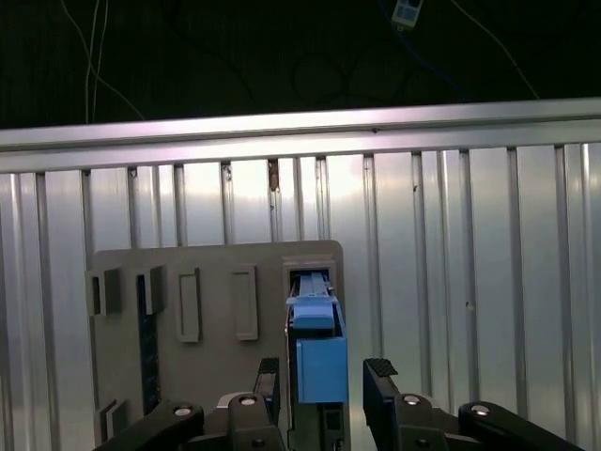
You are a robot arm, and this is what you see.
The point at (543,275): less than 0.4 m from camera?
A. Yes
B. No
A. Yes
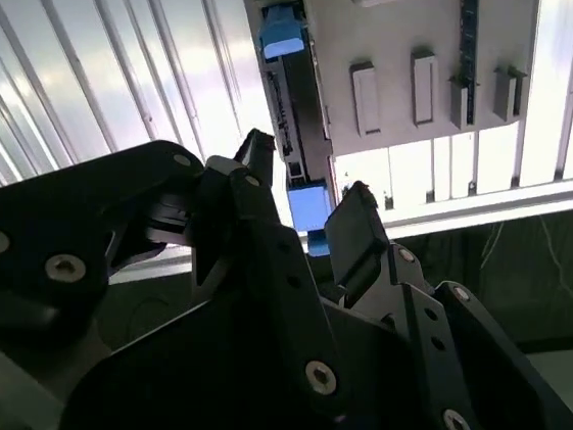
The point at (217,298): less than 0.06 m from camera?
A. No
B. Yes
A. No
